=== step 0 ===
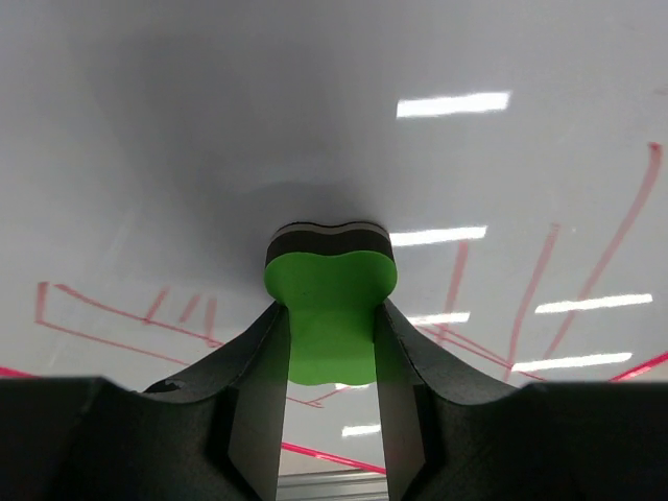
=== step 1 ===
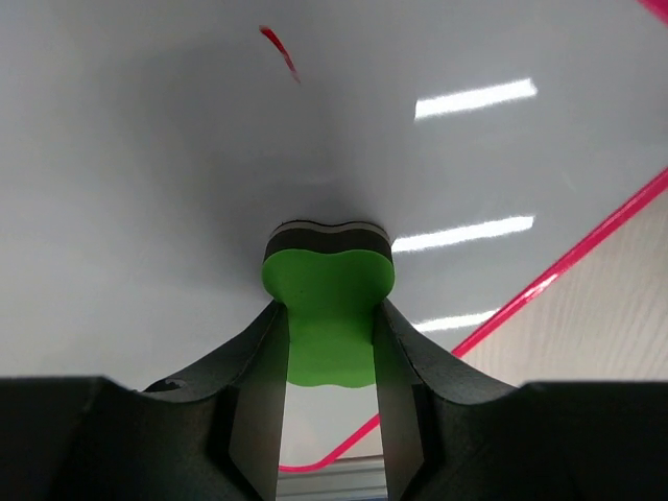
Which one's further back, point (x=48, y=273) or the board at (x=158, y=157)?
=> point (x=48, y=273)
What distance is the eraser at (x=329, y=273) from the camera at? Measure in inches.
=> 5.2
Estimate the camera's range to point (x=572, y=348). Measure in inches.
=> 7.5
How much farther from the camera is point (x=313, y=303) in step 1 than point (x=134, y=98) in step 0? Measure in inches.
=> 1.2
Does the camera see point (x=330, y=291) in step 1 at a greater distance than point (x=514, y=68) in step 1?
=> yep
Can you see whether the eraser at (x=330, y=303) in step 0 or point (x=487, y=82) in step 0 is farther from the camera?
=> eraser at (x=330, y=303) in step 0
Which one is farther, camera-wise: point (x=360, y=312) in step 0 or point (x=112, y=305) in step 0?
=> point (x=112, y=305) in step 0
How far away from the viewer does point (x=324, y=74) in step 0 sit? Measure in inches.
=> 4.2
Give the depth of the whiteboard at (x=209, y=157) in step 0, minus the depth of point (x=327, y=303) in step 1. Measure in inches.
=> -0.8
